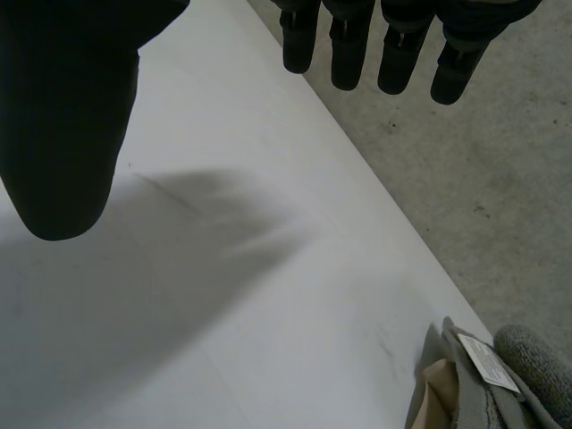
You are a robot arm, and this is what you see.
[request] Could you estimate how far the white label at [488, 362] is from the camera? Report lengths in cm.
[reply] 26.0 centimetres
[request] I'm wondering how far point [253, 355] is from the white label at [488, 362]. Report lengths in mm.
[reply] 189 millimetres
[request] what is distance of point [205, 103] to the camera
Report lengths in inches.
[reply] 12.0 inches
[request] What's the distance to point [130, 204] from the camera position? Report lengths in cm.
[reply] 18.0 centimetres
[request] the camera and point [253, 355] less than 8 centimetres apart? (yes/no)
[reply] No
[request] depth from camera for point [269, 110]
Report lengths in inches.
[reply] 16.4 inches
